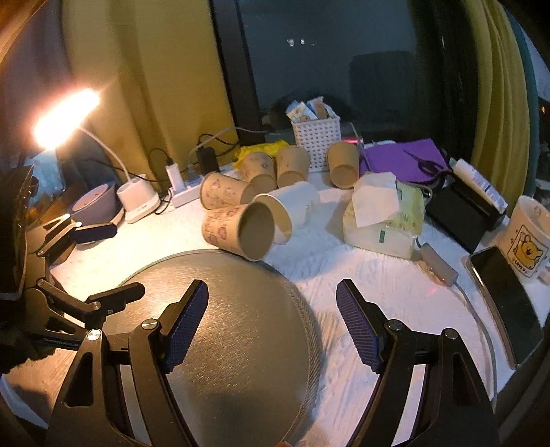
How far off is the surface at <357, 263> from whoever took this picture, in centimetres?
23.1
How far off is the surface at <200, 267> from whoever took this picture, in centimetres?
26.9
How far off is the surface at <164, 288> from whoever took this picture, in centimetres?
24.5
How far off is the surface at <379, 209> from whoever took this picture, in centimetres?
21.2
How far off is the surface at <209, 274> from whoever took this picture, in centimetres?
25.6
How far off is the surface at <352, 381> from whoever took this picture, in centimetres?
12.9
